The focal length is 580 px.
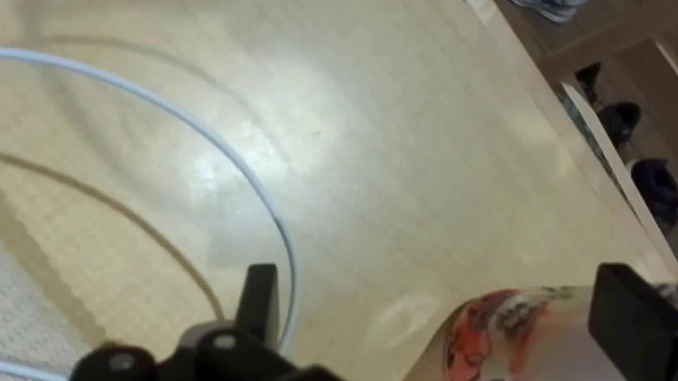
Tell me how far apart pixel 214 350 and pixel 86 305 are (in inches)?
4.30

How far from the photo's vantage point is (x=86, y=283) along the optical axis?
200 millimetres

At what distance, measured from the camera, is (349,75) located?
263 mm

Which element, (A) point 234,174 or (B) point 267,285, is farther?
(A) point 234,174

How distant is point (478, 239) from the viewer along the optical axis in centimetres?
28.0

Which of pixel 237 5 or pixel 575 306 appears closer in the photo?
pixel 575 306

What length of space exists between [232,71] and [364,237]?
8.8cm

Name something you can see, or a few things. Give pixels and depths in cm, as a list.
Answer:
- counter (454, 133): 28.4 cm

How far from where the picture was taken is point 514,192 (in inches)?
11.62

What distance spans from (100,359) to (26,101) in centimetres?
13.3

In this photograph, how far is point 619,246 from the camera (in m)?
0.322

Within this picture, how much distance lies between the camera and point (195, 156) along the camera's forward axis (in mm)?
226

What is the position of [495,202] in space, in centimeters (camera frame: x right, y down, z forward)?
(7.7, 0.6, 28.9)

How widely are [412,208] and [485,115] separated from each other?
0.067 meters

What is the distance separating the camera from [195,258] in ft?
0.716

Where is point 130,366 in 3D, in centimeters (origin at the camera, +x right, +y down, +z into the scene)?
(-3.8, 3.2, 10.3)

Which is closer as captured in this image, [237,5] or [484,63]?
[237,5]

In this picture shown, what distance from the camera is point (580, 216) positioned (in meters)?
0.313
